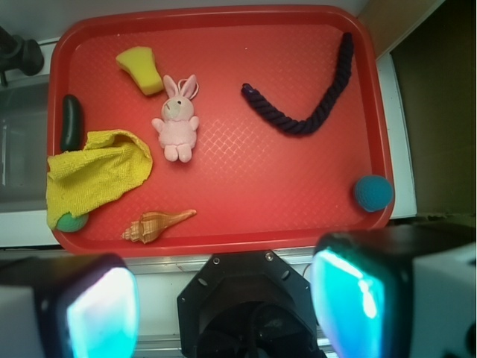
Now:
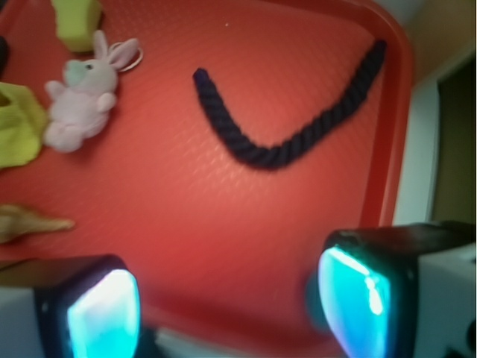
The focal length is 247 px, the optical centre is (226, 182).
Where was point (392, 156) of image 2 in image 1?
[377, 104]
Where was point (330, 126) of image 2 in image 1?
[335, 97]
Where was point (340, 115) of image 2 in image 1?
[339, 89]
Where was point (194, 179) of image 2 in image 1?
[264, 155]
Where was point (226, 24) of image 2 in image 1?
[247, 48]
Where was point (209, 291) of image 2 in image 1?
[299, 220]
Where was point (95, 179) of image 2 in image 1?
[199, 176]
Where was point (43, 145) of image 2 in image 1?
[153, 165]
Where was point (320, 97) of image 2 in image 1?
[322, 80]
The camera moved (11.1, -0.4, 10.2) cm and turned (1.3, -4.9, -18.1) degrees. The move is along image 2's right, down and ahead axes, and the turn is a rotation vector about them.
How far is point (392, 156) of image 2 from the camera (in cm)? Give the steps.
Match in image 1: (377, 104)
Lens distortion: too large to triangulate
Estimated depth ≈ 19.9 cm
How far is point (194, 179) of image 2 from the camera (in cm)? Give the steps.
Match in image 1: (264, 155)
Lens distortion: small
Without the rotation = (264, 155) rotated by (-1.3, 4.9, 18.1) degrees = (291, 177)
Disparity in x = 291 - 194 = 97 px
Pixels from centre = 291 - 226 = 65 px
Depth = (focal length × move right - pixels from centre × move ahead) / disparity = (247 × 11.1 - 65 × 10.2) / 97 = (2741.7 - 663) / 97 = 2078.7 / 97 = 21.4 cm
